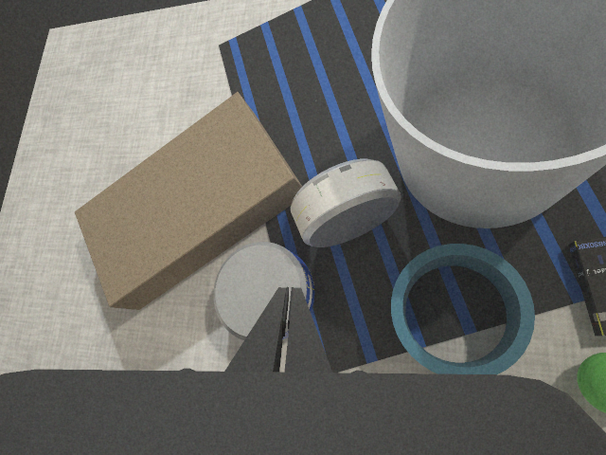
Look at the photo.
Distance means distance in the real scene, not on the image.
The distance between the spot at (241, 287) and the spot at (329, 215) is 10.8 cm.
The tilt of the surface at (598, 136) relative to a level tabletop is 87°.
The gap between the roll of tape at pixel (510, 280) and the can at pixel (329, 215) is 4.4 cm.
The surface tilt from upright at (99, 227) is 90°.
